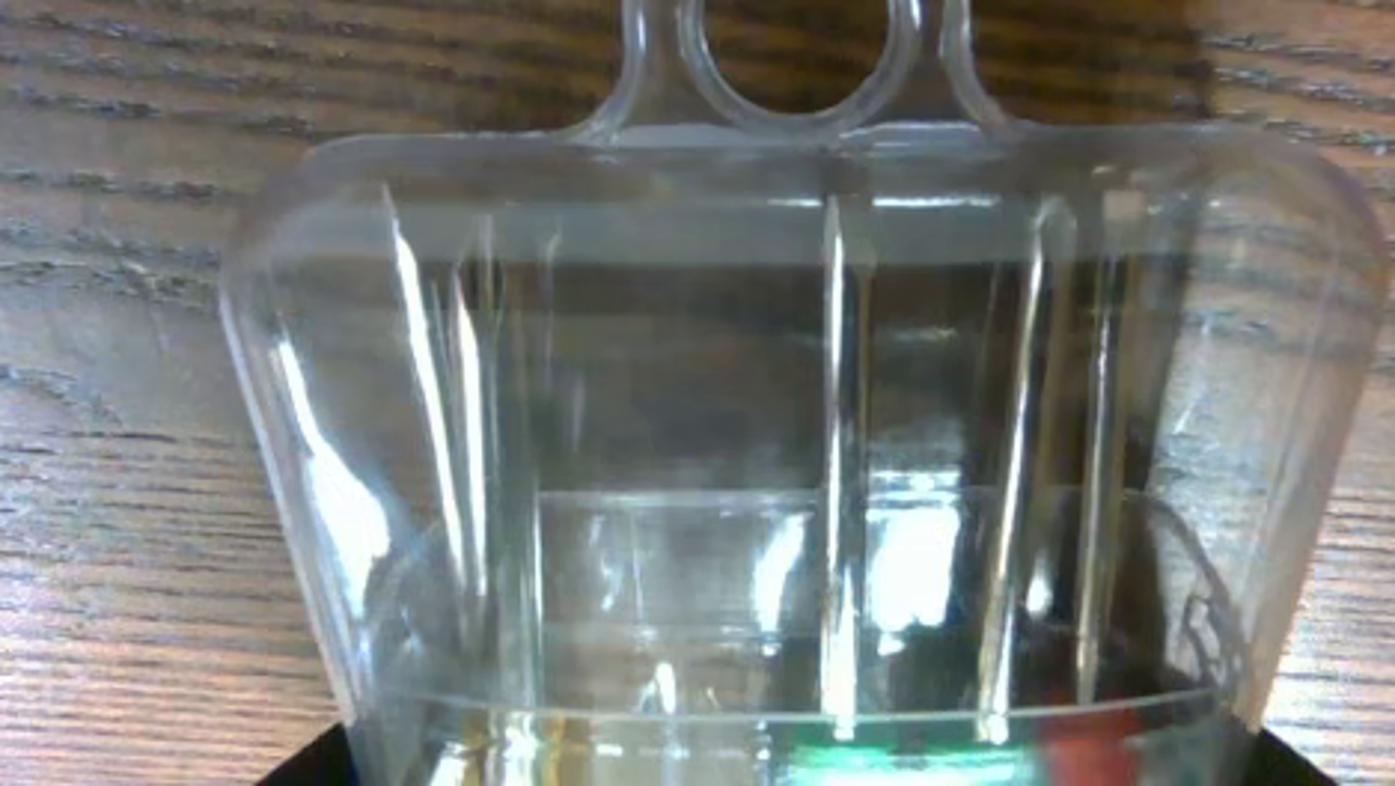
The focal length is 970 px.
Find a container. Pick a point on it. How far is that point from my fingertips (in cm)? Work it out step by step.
Where the fingertips would meet: at (780, 720), depth ≈ 9.5 cm
Container: at (801, 418), depth ≈ 8.1 cm
Ahead = object depth - fingertip depth = 8.1 - 9.5 = -1.4 cm
Right of the fingertips ≈ 0.2 cm
Down from the fingertips ≈ -3.0 cm
Straight-line distance = √(ahead² + right² + down²) = √((-1.4)² + 0.2² + (-3.0)²) = 3.3 cm
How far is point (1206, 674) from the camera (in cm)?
9.5
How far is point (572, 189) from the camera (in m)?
0.074
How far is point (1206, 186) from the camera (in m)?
0.075
